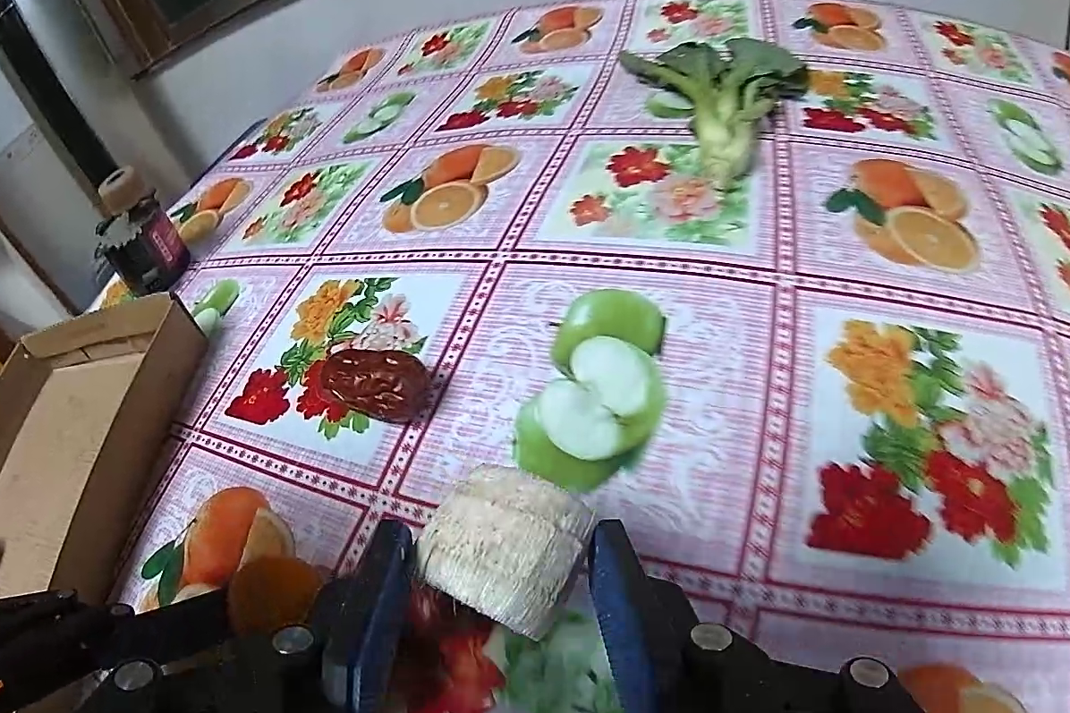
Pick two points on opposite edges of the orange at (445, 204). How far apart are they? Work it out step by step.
Physical span: about 4.4 cm
Edges: (411, 216), (487, 191)
Span in pixels = sqrt((487 - 411)^2 + (216 - 191)^2) = 80 px
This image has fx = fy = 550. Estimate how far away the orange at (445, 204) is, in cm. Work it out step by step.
Distance = focal length * physical span / span in pixels = 550 * 4.4 / 80 = 30.2 cm
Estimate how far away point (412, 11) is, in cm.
114.0
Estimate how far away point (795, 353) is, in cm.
17.2
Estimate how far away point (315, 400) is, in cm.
22.9
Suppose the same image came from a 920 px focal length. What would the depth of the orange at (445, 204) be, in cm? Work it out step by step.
Distance = focal length * physical span / span in pixels = 920 * 4.4 / 80 = 50.6 cm
